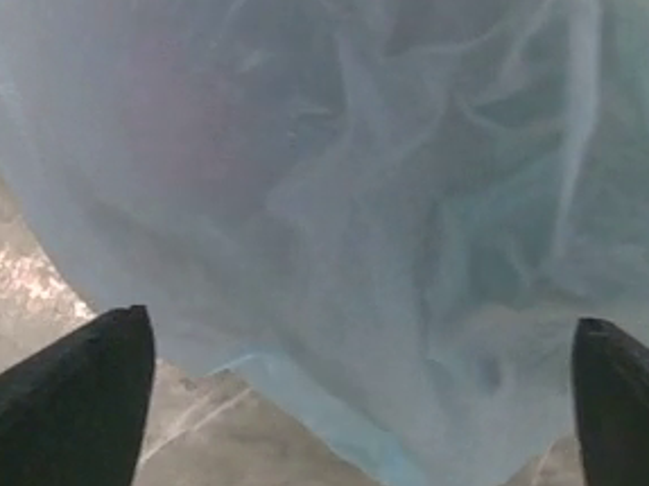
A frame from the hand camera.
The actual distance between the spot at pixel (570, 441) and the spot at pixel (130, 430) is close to 18.6 cm.
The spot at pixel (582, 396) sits 13.8 cm from the camera.
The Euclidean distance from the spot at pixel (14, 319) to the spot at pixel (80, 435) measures 17.3 cm.
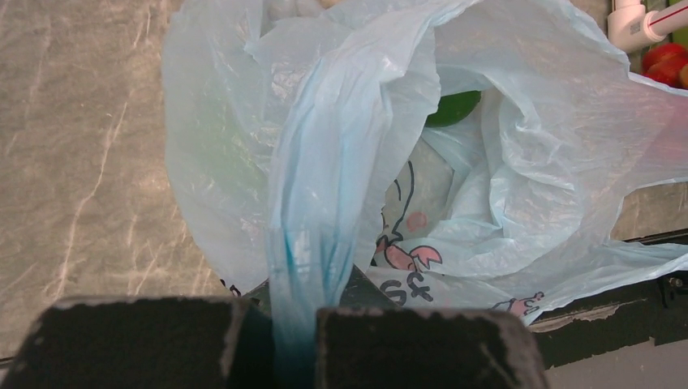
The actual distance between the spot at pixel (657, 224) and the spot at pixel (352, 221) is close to 51.0 cm.
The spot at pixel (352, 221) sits 10.4 cm from the camera.
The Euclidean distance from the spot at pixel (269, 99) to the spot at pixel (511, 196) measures 20.4 cm.
